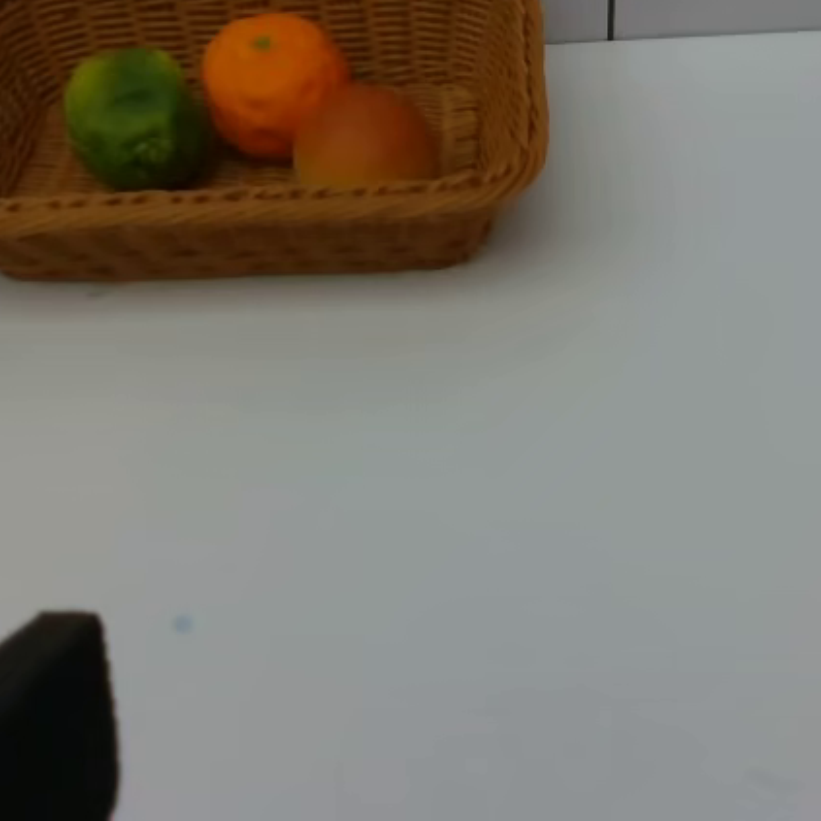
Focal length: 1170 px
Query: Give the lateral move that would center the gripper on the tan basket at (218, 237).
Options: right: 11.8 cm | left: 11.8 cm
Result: left: 11.8 cm
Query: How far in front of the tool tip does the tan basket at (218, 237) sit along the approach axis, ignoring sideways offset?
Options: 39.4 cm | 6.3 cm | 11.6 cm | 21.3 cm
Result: 39.4 cm
